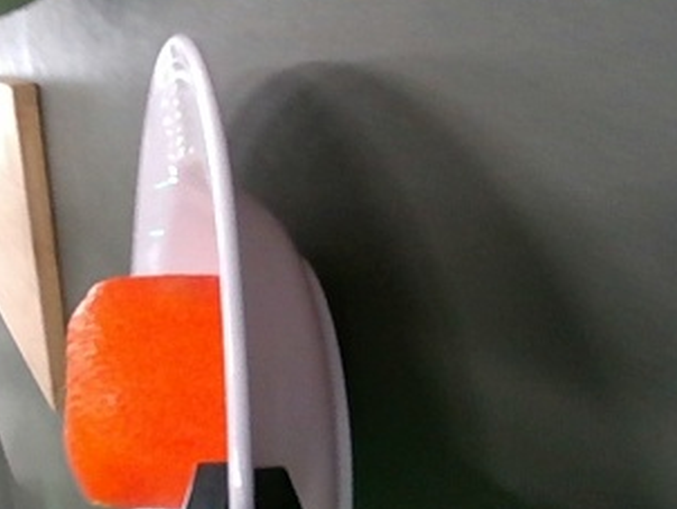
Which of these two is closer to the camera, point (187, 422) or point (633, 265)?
point (633, 265)

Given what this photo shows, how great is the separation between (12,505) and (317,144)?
1.080 m

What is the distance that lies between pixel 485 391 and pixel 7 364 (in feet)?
3.011

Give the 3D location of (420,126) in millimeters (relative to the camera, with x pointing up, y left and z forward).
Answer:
(27, -17, 180)

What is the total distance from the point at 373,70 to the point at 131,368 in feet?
0.288

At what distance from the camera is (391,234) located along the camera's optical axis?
196 millimetres

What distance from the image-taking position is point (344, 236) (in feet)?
0.707

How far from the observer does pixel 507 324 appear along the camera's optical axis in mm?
164

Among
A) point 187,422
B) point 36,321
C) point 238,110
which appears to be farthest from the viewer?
point 36,321

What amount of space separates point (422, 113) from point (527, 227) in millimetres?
37

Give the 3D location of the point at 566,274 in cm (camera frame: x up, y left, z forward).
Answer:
(-0.3, -3.8, 14.8)

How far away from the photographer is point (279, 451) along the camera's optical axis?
158mm

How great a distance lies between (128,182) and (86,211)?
0.106 m

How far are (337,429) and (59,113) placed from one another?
396 millimetres

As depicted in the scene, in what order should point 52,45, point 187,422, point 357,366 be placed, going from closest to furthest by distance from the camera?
point 187,422
point 357,366
point 52,45

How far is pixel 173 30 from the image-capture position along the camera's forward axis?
30.6 cm

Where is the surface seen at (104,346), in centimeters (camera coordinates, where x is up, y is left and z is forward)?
(-2.2, 5.5, 20.3)

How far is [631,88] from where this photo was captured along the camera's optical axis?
0.130 m

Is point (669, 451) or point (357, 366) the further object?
point (357, 366)

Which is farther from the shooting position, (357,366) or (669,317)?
(357,366)

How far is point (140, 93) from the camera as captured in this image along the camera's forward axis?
356mm

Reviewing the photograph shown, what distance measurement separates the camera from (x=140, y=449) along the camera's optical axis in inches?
7.80

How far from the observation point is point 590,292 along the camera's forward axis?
0.144 metres
